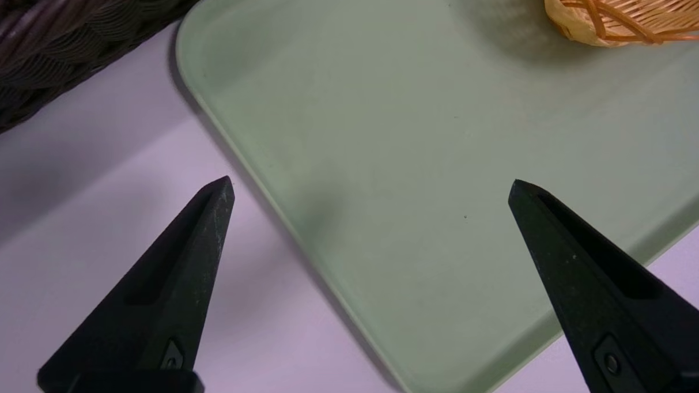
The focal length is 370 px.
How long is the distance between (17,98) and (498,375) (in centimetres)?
28.7

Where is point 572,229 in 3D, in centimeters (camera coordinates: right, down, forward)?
(5.8, 0.9, 9.7)

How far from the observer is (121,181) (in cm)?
20.1

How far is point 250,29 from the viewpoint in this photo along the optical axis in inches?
8.33

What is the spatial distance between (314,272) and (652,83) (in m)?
0.24

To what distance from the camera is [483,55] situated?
0.23 metres

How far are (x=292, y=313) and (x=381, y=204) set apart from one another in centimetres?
8.1

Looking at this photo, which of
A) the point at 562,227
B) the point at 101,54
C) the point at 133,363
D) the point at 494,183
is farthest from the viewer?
the point at 494,183

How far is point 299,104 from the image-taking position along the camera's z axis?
213 mm

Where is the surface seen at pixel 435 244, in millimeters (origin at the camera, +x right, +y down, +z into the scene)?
(51, 28, 219)

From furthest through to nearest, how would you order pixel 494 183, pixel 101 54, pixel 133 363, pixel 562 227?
pixel 494 183
pixel 101 54
pixel 562 227
pixel 133 363

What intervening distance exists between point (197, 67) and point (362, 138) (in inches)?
3.95

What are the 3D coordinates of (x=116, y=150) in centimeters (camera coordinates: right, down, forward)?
(-12.9, -2.6, 20.2)

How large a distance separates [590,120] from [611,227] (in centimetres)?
6.8

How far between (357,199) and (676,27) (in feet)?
0.64

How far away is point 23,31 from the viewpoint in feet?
0.35

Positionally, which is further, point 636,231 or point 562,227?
point 636,231

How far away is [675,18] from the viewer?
21.2 centimetres

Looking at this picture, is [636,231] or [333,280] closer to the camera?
[333,280]

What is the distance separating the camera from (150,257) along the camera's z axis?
0.275 ft

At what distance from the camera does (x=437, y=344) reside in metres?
0.22

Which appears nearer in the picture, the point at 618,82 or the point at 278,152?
the point at 278,152

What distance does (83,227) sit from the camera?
0.649ft
